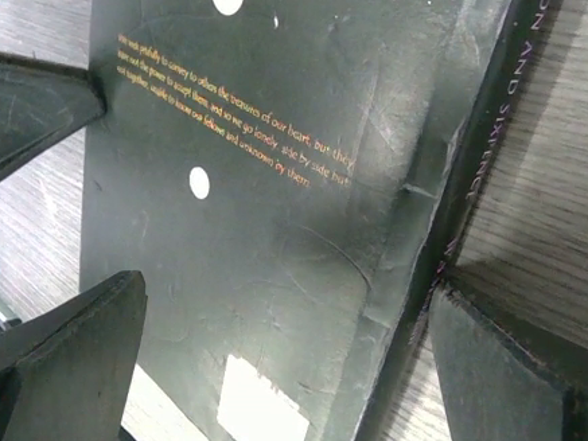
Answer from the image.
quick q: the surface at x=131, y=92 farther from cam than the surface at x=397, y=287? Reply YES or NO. YES
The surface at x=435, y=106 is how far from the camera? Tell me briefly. The camera is 4.8 inches from the surface at x=435, y=106.
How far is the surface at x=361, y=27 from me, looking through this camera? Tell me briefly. It's roughly 5.1 inches from the lens.
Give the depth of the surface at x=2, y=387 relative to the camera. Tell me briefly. The camera is 3.1 inches from the surface at x=2, y=387.
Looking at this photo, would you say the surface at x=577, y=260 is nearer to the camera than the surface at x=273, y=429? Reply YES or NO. YES
